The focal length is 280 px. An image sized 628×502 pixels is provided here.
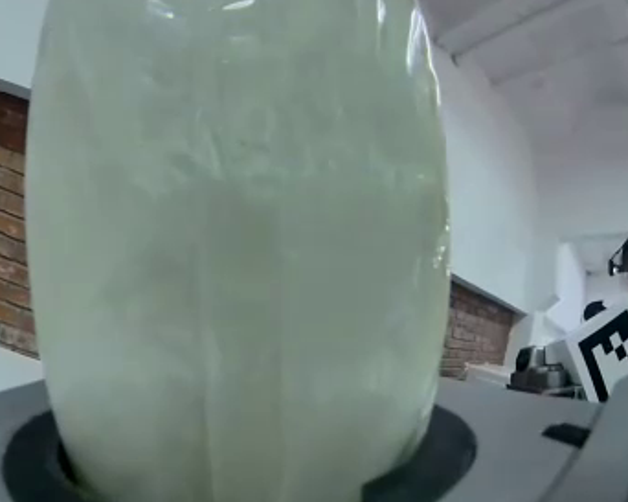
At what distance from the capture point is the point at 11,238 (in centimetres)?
45.8

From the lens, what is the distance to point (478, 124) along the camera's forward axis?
168.2 cm

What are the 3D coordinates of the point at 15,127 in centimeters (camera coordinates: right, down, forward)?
(-81.3, -33.7, 43.8)

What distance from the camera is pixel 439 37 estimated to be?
1502mm

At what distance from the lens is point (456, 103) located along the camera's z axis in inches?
59.71

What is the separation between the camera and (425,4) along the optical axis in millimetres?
1494

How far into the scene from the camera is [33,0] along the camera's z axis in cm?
32.1

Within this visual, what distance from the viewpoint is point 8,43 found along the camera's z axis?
0.31 metres

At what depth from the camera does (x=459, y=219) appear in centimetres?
143.1

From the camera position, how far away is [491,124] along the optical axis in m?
1.84
